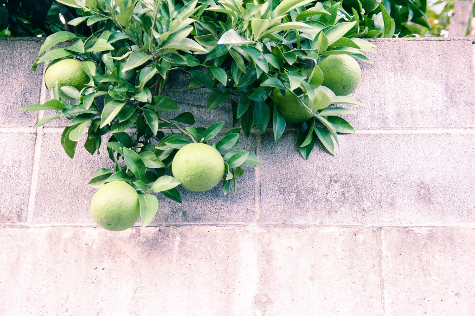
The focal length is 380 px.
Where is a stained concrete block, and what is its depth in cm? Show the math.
Pixel: (215, 198)
Edge pixels: (152, 223), (259, 167)
Apparent size = sqrt((259 - 152)^2 + (223 - 167)^2) = 121 px
True size ≈ 24.9 cm
Distance = focal length * true size / apparent size = 380 * 24.9 / 121 = 78.2 cm
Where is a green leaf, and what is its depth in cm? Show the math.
Pixel: (184, 45)
Edge pixels: (160, 47), (208, 51)
Apparent size = sqrt((208 - 160)^2 + (51 - 47)^2) = 48 px
True size ≈ 7.2 cm
Distance = focal length * true size / apparent size = 380 * 7.2 / 48 = 57.0 cm
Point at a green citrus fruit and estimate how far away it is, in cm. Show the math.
Pixel: (198, 167)
Edge pixels: (172, 162), (223, 172)
Apparent size = sqrt((223 - 172)^2 + (172 - 162)^2) = 52 px
True size ≈ 8.7 cm
Distance = focal length * true size / apparent size = 380 * 8.7 / 52 = 63.6 cm
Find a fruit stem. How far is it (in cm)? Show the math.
Pixel: (179, 129)
Edge pixels: (159, 117), (196, 142)
Apparent size = sqrt((196 - 159)^2 + (142 - 117)^2) = 45 px
True size ≈ 8.5 cm
Distance = focal length * true size / apparent size = 380 * 8.5 / 45 = 71.8 cm
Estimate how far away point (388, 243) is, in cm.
77.9
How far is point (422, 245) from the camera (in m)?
0.777
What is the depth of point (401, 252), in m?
0.778
